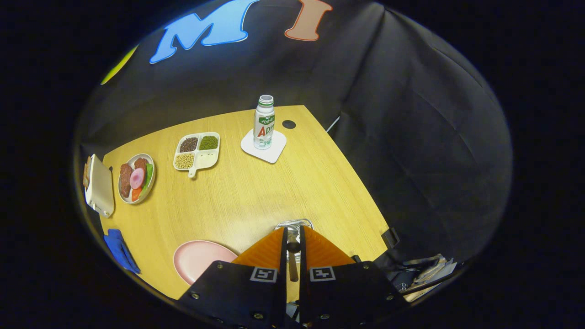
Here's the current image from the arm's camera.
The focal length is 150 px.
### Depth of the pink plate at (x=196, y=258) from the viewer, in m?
~0.242 m.

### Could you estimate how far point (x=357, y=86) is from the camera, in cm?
~64.4 cm.

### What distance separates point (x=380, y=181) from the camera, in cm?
~80.3 cm.

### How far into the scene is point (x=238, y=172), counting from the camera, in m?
~0.430 m.

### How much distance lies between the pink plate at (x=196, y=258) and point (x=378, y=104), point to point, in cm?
~98.8 cm.

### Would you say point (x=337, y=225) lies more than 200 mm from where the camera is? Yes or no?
Yes.

